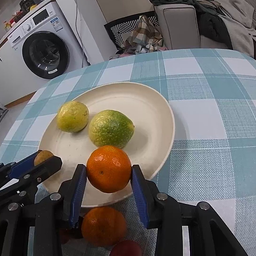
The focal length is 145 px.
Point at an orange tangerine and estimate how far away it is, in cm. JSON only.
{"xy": [108, 168], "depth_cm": 11.0}
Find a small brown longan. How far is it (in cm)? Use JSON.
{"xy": [43, 156], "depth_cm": 16.2}
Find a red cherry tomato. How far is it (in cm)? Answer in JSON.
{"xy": [126, 255], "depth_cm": 8.6}
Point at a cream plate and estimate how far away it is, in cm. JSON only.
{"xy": [148, 98], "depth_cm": 19.8}
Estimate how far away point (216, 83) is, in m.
0.19
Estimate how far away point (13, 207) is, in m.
0.06
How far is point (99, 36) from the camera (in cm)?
100.6
